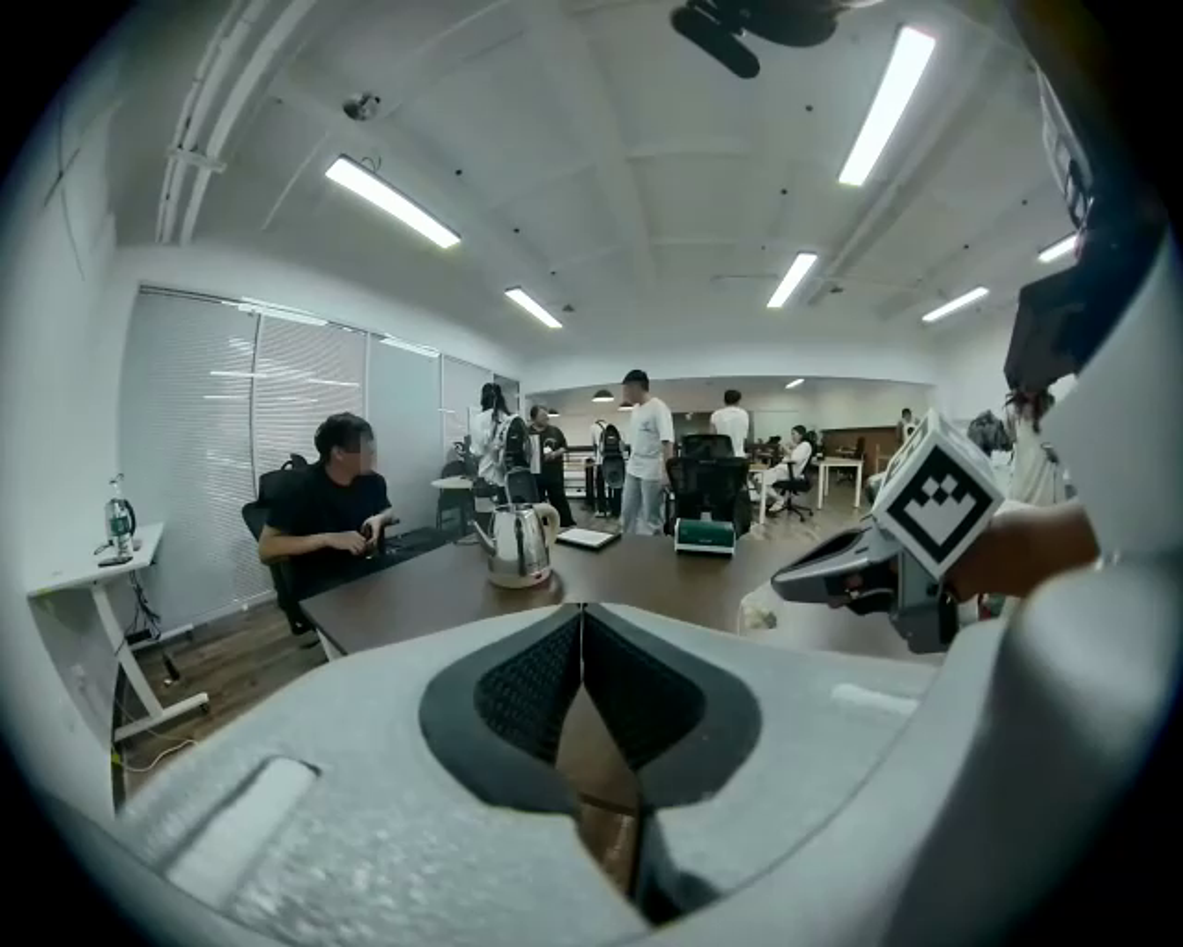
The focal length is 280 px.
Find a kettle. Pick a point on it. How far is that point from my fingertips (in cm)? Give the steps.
Where the fingertips would meet: at (604, 597), depth ≈ 11.0 cm
Kettle: at (524, 531), depth ≈ 63.3 cm
Ahead = object depth - fingertip depth = 63.3 - 11.0 = 52.3 cm
Right of the fingertips ≈ -15.0 cm
Down from the fingertips ≈ 9.4 cm
Total distance = √(ahead² + right² + down²) = √(52.3² + (-15.0)² + 9.4²) = 55.2 cm
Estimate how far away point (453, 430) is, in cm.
367.8
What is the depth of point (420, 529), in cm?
304.3
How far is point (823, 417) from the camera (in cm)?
449.7
